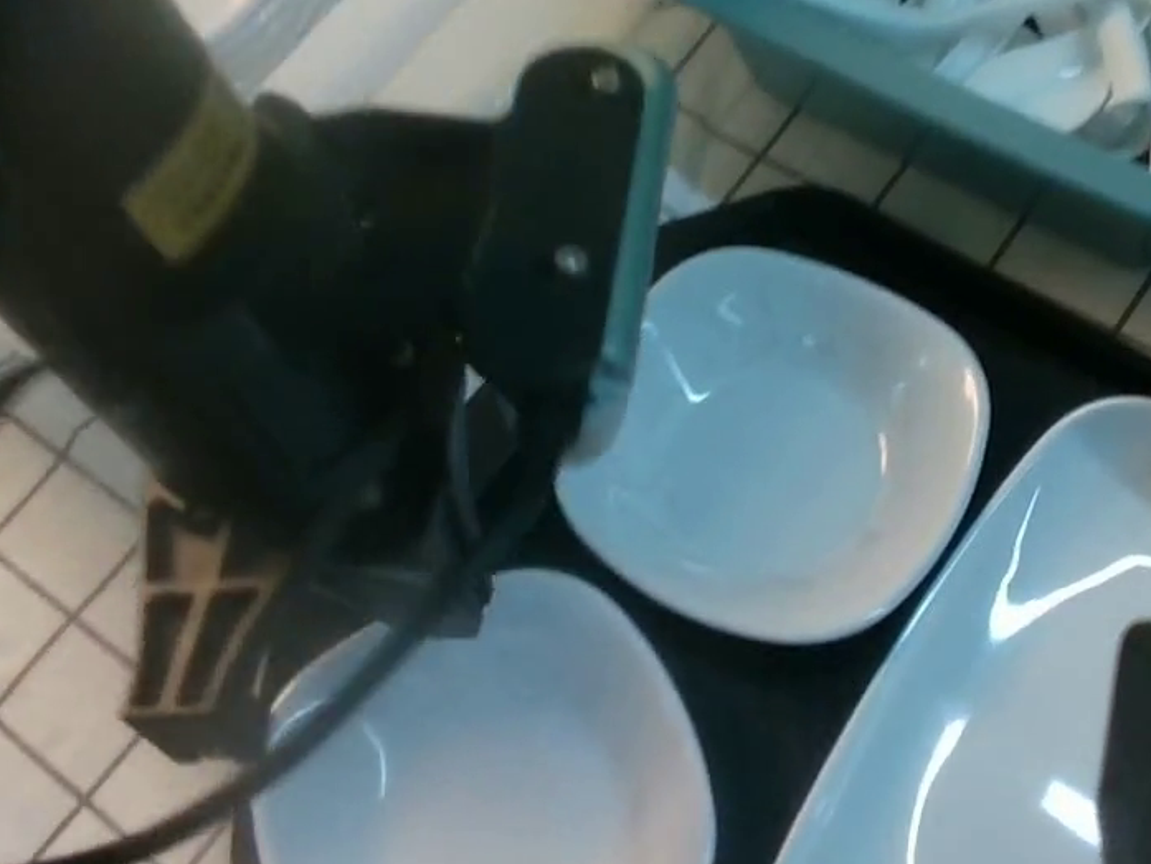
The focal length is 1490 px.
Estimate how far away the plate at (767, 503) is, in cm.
48.2
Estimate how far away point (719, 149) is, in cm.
54.9
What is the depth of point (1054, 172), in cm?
43.3
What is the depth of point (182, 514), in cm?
30.6
